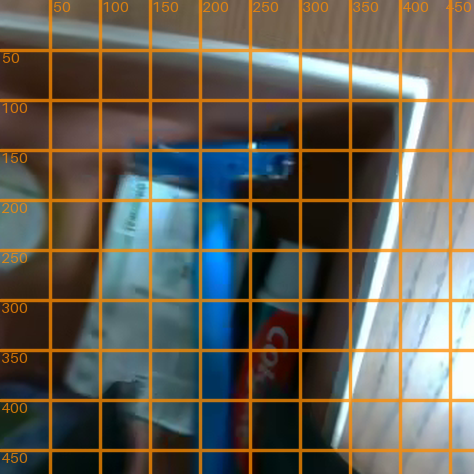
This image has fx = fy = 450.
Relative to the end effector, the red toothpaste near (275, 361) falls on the right.
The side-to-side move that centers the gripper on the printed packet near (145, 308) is 1.2 cm left.
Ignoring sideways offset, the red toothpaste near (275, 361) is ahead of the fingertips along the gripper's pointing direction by 4.1 cm.
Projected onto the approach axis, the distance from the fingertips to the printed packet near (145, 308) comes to 6.2 cm.
